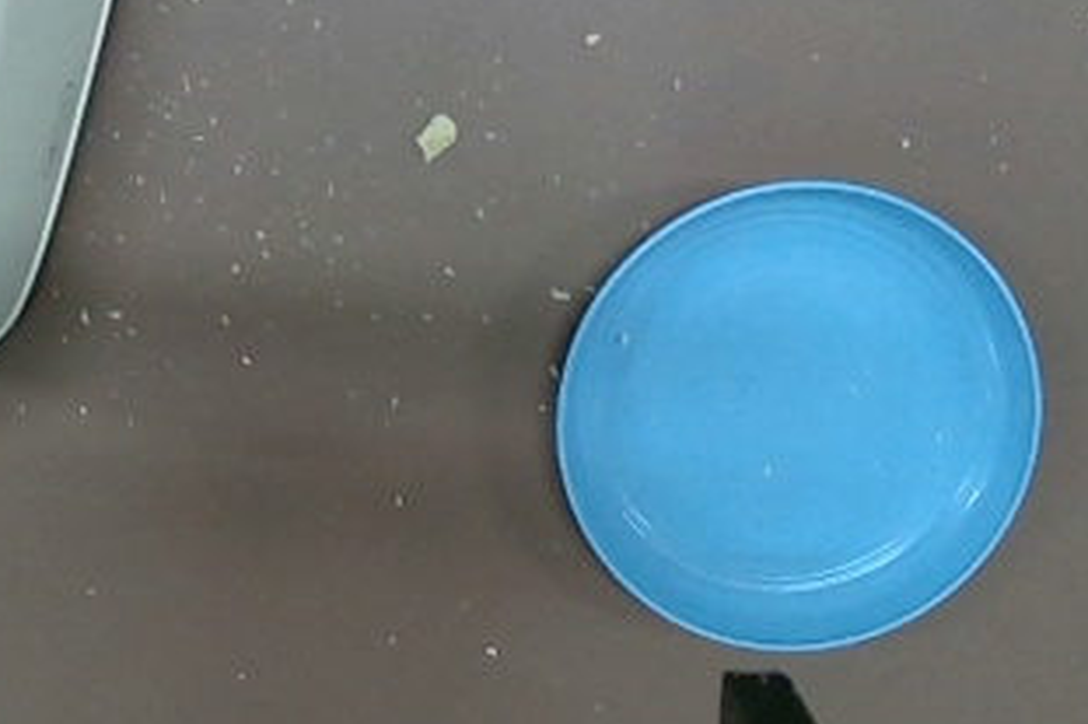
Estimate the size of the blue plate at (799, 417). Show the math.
True size ≈ 19.5 cm
Opposite edges: (629, 585), (968, 247)
Size in the image = √((968 − 629)² + (585 − 247)²) = 479 px
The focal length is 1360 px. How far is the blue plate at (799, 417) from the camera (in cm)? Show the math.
Distance from the camera = focal length × true size / size in the image = 1360 × 19.5 / 479 = 55.4 cm
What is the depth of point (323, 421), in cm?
57.5
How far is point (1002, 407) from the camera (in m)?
0.554
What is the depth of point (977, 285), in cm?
54.7
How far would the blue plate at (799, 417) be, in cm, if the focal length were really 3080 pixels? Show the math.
Distance from the camera = focal length × true size / size in the image = 3080 × 19.5 / 479 = 125.4 cm
